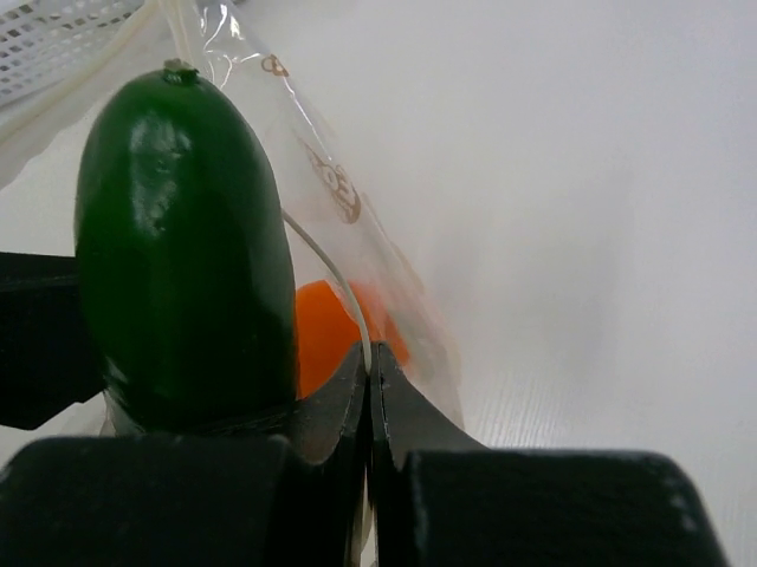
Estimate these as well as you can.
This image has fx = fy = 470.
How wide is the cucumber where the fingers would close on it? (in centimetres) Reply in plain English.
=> Side to side, the width of the cucumber is about 4.1 cm.
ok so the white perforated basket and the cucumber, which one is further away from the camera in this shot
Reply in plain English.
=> From the camera's viewpoint, the farther of the white perforated basket and the cucumber is the white perforated basket.
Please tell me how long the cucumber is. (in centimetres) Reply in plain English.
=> At its longest, the cucumber measures roughly 7.2 cm.
